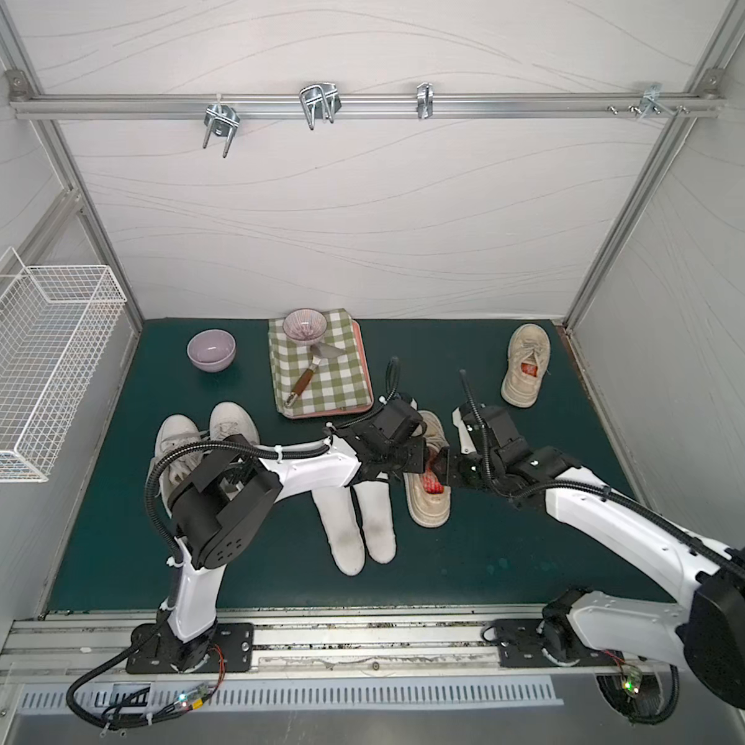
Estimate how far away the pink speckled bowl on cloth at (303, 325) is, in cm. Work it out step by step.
Opposite edges: (280, 325), (326, 325)
True size ≈ 11.9 cm
Apparent size = 326 - 280 = 46 px
Focal length ≈ 450 px
Distance from the camera = focal length * true size / apparent size = 450 * 11.9 / 46 = 116.4 cm
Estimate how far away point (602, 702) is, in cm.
70.9
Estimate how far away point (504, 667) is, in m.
0.74
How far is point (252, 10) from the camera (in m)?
0.74
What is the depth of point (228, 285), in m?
1.17
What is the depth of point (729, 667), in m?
0.42
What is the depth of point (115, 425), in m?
1.03
